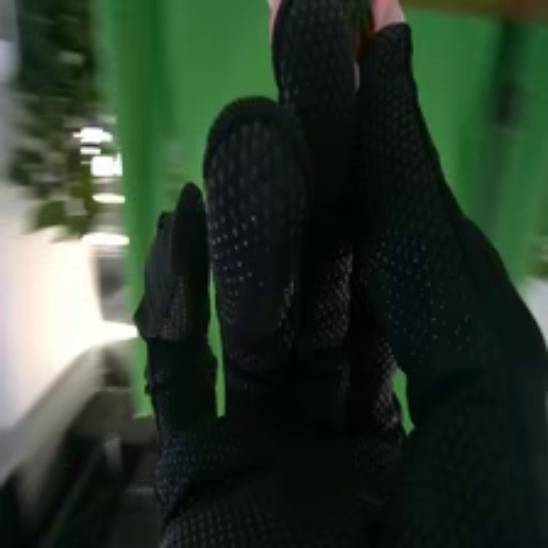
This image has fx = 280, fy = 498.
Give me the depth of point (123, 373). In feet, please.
I'd estimate 10.5ft.
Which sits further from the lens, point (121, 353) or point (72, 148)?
Looks like point (121, 353).
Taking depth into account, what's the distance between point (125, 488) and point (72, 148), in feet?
5.6ft
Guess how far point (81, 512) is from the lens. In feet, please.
That's 7.5ft.
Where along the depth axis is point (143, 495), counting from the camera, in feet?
7.9ft.
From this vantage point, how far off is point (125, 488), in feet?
8.1ft from the camera.
